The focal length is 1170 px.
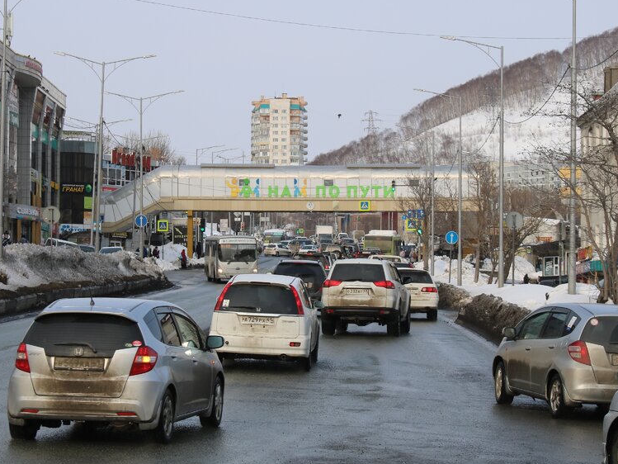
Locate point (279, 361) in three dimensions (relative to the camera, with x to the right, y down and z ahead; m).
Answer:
(-0.58, 2.50, 22.69)

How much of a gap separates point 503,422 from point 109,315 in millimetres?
5707

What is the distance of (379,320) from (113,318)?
18329 millimetres

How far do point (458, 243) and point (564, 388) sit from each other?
48098 mm

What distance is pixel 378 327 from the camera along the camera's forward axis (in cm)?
3462

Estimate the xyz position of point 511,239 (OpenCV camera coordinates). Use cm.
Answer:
(1060, 36, 6131)

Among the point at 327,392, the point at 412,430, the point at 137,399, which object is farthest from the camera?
the point at 327,392

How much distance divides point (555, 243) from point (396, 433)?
184ft

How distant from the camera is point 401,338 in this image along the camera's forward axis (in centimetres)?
2990

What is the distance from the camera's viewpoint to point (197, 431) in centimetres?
1304

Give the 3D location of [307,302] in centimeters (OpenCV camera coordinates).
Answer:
(-3, 128, 2124)

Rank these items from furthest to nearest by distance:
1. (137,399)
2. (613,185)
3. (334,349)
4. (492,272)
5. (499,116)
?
1. (492,272)
2. (499,116)
3. (613,185)
4. (334,349)
5. (137,399)

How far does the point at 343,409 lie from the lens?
15327 millimetres

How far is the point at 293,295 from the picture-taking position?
20450 mm

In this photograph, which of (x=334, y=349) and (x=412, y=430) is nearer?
(x=412, y=430)

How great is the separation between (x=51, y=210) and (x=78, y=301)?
37684mm

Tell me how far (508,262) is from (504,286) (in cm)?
2532

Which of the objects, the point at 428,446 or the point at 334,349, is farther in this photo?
the point at 334,349

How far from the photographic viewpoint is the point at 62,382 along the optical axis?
1140 centimetres

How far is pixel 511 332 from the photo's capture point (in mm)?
16971

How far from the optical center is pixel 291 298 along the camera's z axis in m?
20.4

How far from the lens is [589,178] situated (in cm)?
2916

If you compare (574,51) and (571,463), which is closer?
(571,463)
